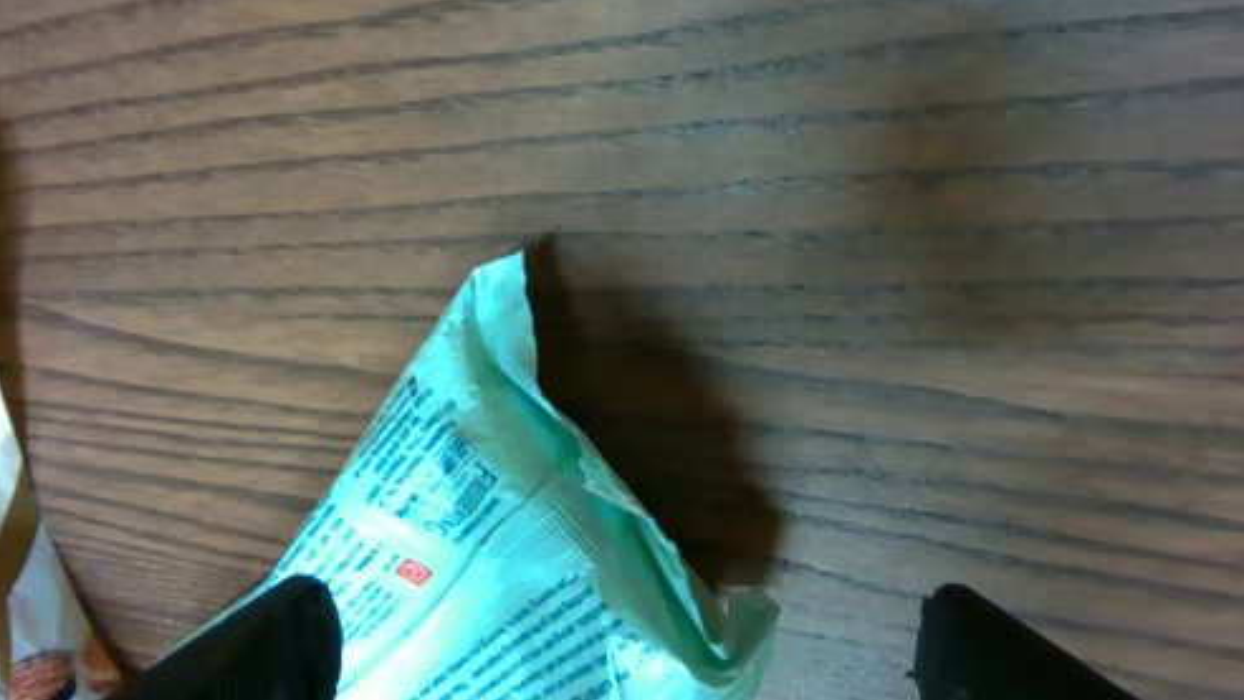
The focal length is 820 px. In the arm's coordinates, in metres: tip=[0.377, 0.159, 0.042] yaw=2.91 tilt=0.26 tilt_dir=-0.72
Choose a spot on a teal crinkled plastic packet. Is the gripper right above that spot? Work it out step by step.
Teal crinkled plastic packet: at (549, 653)
Where the gripper would land: (701, 444)
Error right in the picture ≈ -0.017 m
Error up in the picture ≈ -0.023 m
Picture right, in the arm's axes = (cos(yaw), sin(yaw)) = (cos(2.91), sin(2.91)) = (-0.973, 0.230)
Picture up, in the arm's axes = (-sin(yaw), cos(yaw)) = (-0.230, -0.973)
Move = error right × picture right + error up × picture up = -0.017 × (-0.973, 0.230) + (-0.023) × (-0.230, -0.973) = (0.022, 0.018) m
Goal = tip + move = (0.377, 0.159) + (0.022, 0.018) = (0.399, 0.177) m
Distance to move = √(0.022² + 0.018²) = 0.028 m
Lined up (within 0.02 m)? 0.028 ≥ 0.02, so no
